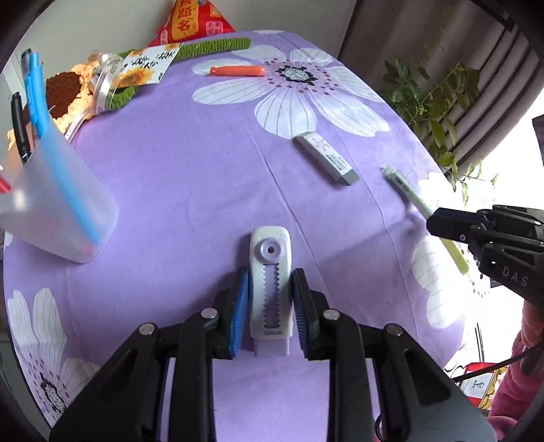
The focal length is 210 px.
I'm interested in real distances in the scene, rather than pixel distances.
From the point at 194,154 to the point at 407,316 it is 21.6 cm.
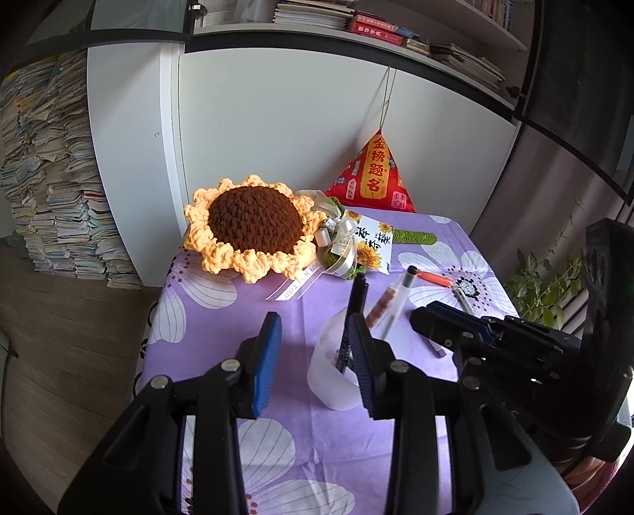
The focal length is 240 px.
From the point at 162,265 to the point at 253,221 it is 60.4 cm.
